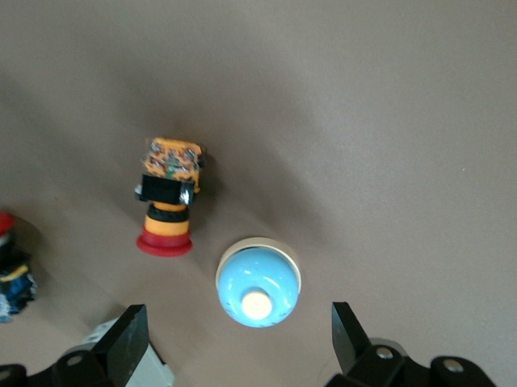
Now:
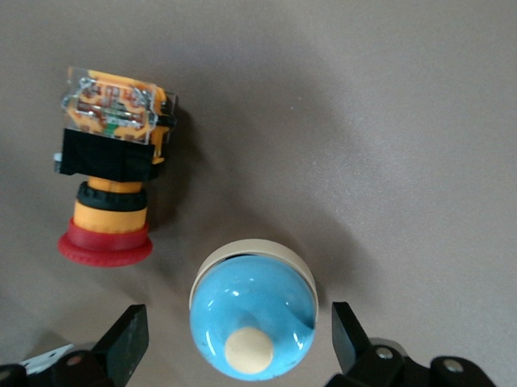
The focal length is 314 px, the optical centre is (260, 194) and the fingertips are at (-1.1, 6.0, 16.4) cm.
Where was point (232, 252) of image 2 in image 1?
[243, 246]
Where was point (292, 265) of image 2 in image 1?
[283, 253]
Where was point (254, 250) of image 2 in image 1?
[258, 244]
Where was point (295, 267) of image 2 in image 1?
[284, 254]
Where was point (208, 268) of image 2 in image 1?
[228, 257]
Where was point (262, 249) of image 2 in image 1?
[263, 243]
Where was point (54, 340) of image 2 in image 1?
[120, 309]
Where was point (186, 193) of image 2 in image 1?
[213, 209]
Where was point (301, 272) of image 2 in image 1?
[289, 257]
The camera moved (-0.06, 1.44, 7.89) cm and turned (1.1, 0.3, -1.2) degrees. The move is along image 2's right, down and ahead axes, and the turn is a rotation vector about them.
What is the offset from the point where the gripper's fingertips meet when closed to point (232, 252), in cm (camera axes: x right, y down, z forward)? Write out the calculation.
Same point in image 1: (243, 246)
Lens distortion: small
Without the rotation = (243, 246) rotated by (-1.1, -0.3, 1.2) degrees = (240, 252)
Disparity in x = 240 − 232 = 8 px, too small to triangulate
Estimated depth ≈ 14.9 cm
Right of the camera = (x − centre x) × depth ÷ focal length = (232 − 260) × 14.9 ÷ 314 = -1.3 cm
Down from the camera = (y − centre y) × depth ÷ focal length = (252 − 194) × 14.9 ÷ 314 = 2.8 cm
Offset = (right, down, depth) − fingertips = (-1.3, 2.8, 14.9) − (-1.1, 6.0, 16.4) = (-0.2, -3.2, -1.5) cm
Between the fingers? no
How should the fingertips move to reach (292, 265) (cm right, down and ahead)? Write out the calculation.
Same point in image 1: (283, 253)
Lens distortion: small
Without the rotation = (283, 253) rotated by (-1.1, -0.3, 1.2) degrees = (280, 260)
Disparity in x = 280 − 292 = -12 px
Pixels from centre = 280 − 260 = 20 px
Depth = (focal length × move right − pixels from centre × move ahead) ÷ disparity = (314 × (-0.06) − 20 × 7.89) ÷ (-12) = (-18.84 − 157.8) ÷ (-12) = -176.64 ÷ (-12) = 14.7 cm
Right of the camera = (x − centre x) × depth ÷ focal length = (292 − 260) × 14.7 ÷ 314 = 1.5 cm
Down from the camera = (y − centre y) × depth ÷ focal length = (265 − 194) × 14.7 ÷ 314 = 3.3 cm
Offset = (right, down, depth) − fingertips = (1.5, 3.3, 14.7) − (-1.1, 6.0, 16.4) = (2.6, -2.7, -1.7) cm
Between the fingers? no
